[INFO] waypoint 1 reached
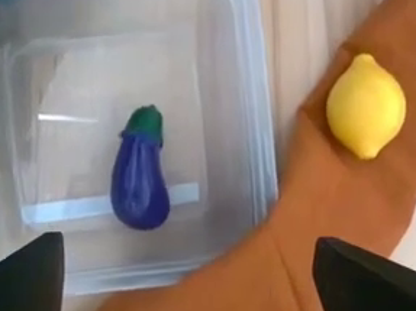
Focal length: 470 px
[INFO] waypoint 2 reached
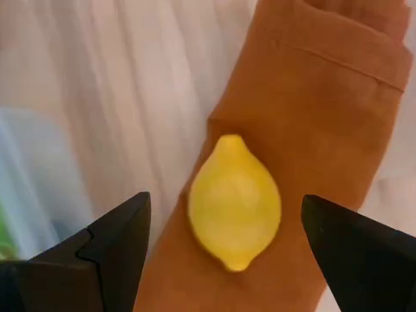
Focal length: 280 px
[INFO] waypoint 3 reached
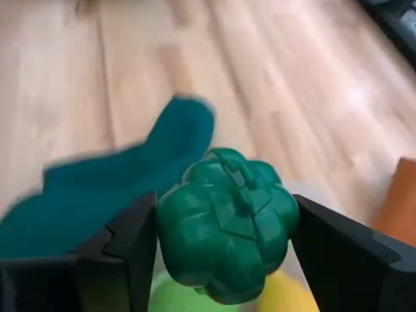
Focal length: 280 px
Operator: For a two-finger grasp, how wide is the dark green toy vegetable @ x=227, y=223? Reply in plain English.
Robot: Around 4.1 centimeters, I'd say.
